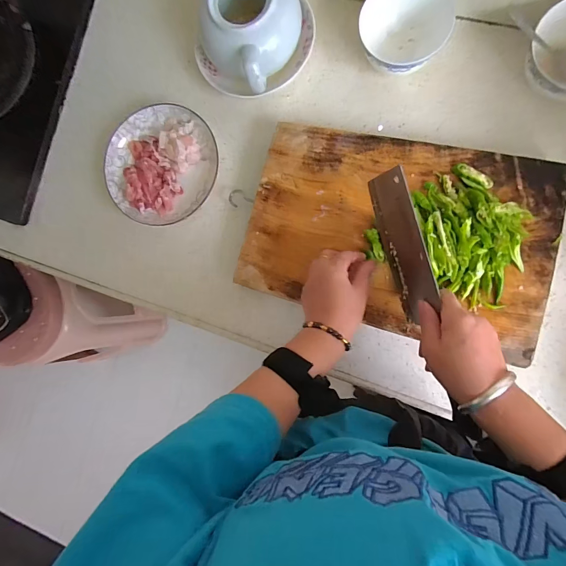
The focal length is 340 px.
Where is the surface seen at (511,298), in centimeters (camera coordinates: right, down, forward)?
(28.4, 1.9, 41.6)

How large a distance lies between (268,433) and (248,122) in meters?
0.438

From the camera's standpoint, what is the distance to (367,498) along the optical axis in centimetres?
18.7

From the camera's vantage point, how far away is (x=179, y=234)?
53.4cm

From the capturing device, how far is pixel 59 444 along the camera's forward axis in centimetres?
170.1

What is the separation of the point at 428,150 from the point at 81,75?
1.789ft

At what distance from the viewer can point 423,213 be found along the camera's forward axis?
426mm

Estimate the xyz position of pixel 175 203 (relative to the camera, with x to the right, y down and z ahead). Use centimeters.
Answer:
(-16.3, -12.1, 51.1)

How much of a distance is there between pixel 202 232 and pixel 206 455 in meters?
0.350

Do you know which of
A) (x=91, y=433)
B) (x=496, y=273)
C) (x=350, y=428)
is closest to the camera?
(x=350, y=428)

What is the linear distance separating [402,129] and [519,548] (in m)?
0.467

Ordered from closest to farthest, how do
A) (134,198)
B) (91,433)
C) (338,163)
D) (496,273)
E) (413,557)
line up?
(413,557) < (496,273) < (338,163) < (134,198) < (91,433)

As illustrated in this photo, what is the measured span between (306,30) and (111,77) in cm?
31.5

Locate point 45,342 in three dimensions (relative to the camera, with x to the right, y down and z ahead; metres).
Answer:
(-0.636, 0.160, 0.900)

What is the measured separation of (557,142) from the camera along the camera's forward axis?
452 millimetres

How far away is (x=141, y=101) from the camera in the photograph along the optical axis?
53.6 cm

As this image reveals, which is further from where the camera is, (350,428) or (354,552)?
(350,428)

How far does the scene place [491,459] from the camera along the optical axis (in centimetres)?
33.9

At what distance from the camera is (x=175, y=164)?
1.672 feet

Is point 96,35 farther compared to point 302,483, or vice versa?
point 96,35

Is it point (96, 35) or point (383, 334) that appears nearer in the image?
point (383, 334)

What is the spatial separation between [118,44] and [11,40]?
0.164 meters

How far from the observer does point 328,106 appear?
493mm
